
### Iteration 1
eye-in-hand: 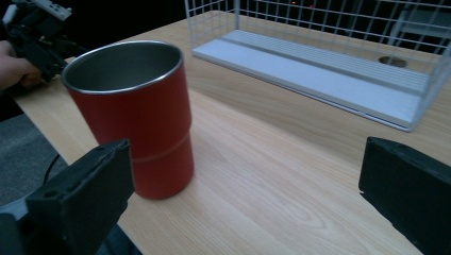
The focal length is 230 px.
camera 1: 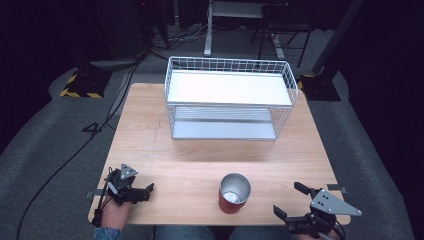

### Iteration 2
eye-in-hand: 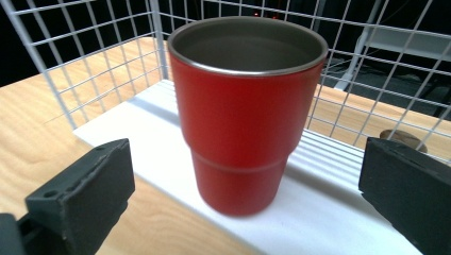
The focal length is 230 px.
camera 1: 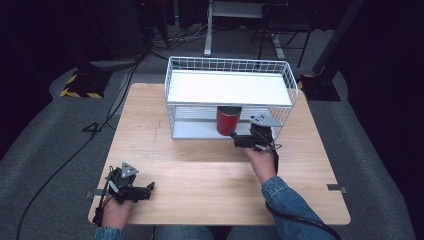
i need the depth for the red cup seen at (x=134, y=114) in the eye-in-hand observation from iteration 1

The red cup seen at (x=134, y=114) in the eye-in-hand observation from iteration 1 has a depth from the camera of 15cm.

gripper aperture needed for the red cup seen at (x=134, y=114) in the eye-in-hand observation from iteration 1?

The real width of the red cup seen at (x=134, y=114) in the eye-in-hand observation from iteration 1 is roughly 8cm.

